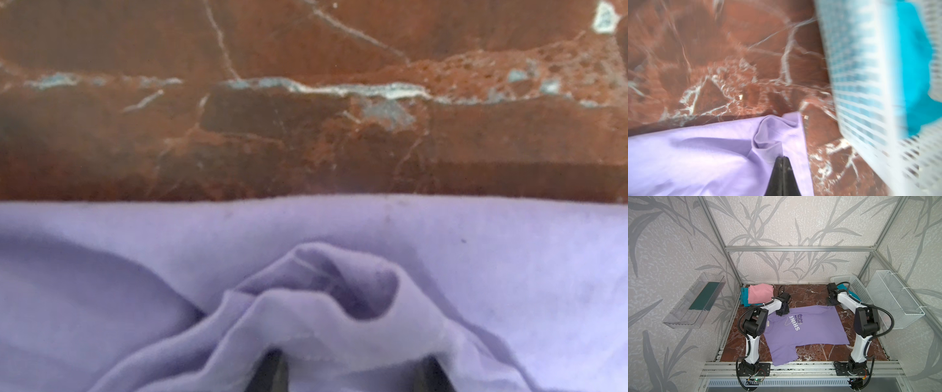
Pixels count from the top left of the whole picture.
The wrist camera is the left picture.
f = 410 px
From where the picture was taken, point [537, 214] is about 88 mm away.
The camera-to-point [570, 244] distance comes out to 88 mm.
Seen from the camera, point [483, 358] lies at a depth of 94 mm.
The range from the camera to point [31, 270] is 94 mm.
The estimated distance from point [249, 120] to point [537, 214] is 65 mm.
